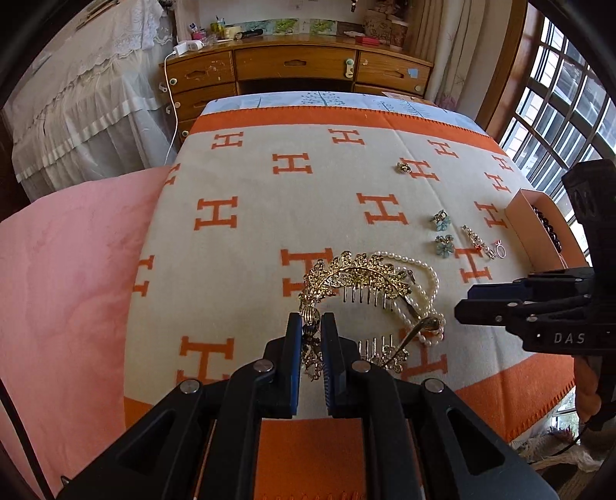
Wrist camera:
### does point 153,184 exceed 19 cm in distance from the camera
yes

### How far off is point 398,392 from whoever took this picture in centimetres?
In camera coordinates, point 398,392 has a depth of 6.4 cm.

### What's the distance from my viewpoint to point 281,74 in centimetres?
Point 281,74 lies at roughly 75.5 cm from the camera.

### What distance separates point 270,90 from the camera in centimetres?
The range from the camera to point 270,90 is 84.2 cm.

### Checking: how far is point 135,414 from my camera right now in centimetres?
Point 135,414 is at a depth of 12.7 cm.

